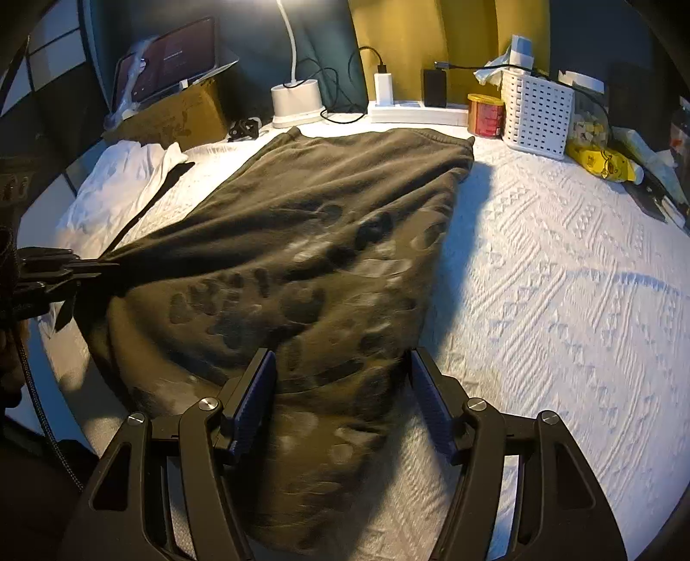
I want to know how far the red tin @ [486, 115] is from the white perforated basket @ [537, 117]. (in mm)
78 mm

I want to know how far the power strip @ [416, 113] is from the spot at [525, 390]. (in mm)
402 mm

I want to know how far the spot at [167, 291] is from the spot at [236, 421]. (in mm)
109 mm

